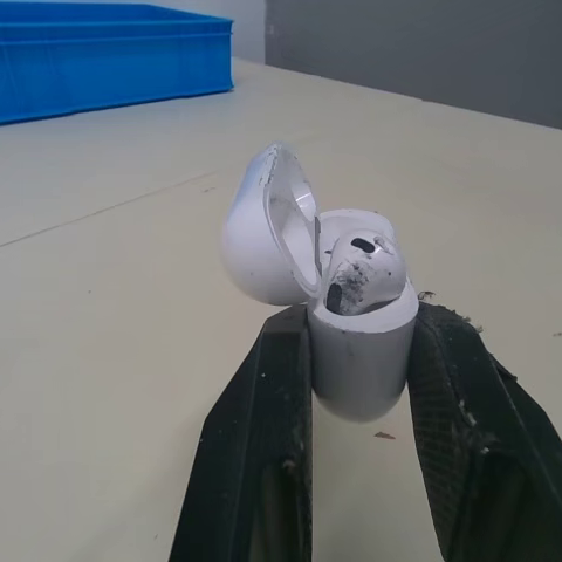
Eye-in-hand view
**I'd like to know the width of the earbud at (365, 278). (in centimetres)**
1.3 cm

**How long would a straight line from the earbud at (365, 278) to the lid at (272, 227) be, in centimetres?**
1.7 cm

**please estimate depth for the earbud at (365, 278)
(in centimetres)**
7.6 cm

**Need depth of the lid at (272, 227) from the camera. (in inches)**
3.0 in

